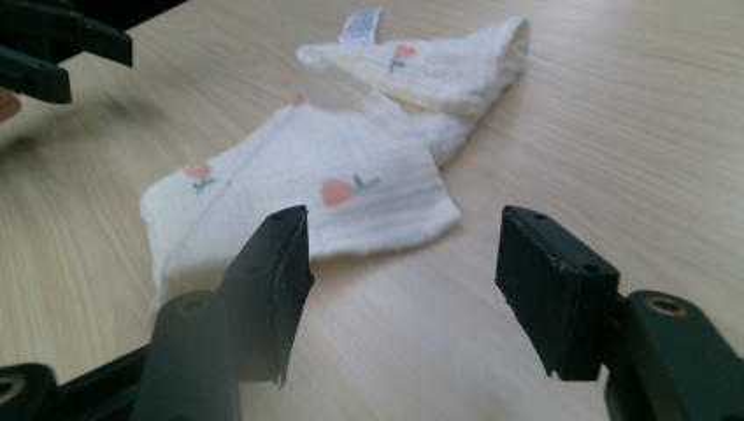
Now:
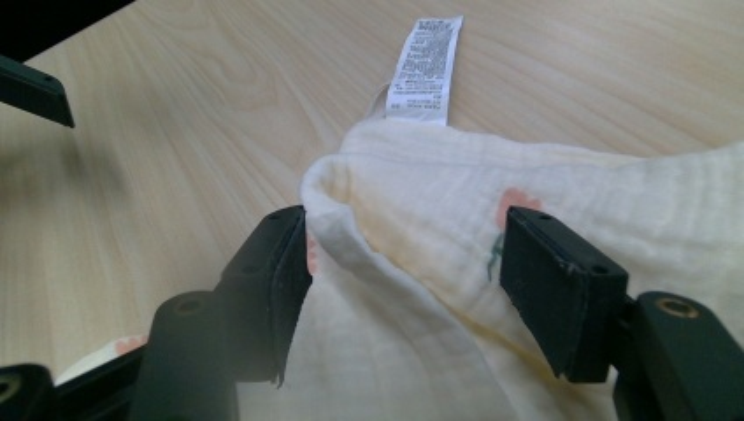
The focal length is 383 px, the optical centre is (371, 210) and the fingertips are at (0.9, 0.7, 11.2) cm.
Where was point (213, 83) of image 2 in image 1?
[219, 56]
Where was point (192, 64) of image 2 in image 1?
[201, 49]
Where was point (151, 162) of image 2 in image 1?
[183, 99]
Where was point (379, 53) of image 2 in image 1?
[331, 29]
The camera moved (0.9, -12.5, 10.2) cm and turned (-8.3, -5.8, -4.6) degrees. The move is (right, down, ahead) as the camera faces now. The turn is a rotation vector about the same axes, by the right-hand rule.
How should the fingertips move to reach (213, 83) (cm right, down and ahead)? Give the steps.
Match in image 1: (219, 56)
Lens distortion: small
With the camera's turn undone = (219, 56) rotated by (8.3, 5.8, 4.6) degrees = (268, -17)
Parallax in y = -17 − 83 = -100 px
Pixels from centre = -17 − 210 = -227 px
Depth = (focal length × move down − pixels from centre × move ahead) ÷ parallax = (383 × (-12.5) − (-227) × 10.2) ÷ (-100) = (-4787.5 − (-2315.4)) ÷ (-100) = -2472.1 ÷ (-100) = 24.7 cm
Right of the camera = (x − centre x) × depth ÷ focal length = (213 − 371) × 24.7 ÷ 383 = -10.2 cm
Down from the camera = (y − centre y) × depth ÷ focal length = (83 − 210) × 24.7 ÷ 383 = -8.2 cm
From the fingertips = (right, down, depth) − fingertips = (-10.2, -8.2, 24.7) − (0.9, 0.7, 11.2) = (-11.1, -8.9, 13.5) cm
Between the fingers? no
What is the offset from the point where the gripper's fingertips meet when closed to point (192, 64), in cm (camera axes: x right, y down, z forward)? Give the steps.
Match in image 1: (201, 49)
Lens distortion: small
With the camera's turn undone = (201, 49) rotated by (8.3, 5.8, 4.6) degrees = (251, -26)
Parallax in y = -26 − 64 = -90 px
Pixels from centre = -26 − 210 = -236 px
Depth = (focal length × move down − pixels from centre × move ahead) ÷ parallax = (383 × (-12.5) − (-236) × 10.2) ÷ (-90) = (-4787.5 − (-2407.2)) ÷ (-90) = -2380.3 ÷ (-90) = 26.4 cm
Right of the camera ≈ -12.5 cm
Down from the camera ≈ -10.2 cm
From the fingertips = (right, down, depth) − fingertips = (-12.5, -10.2, 26.4) − (0.9, 0.7, 11.2) = (-13.4, -10.9, 15.2) cm
Between the fingers? no
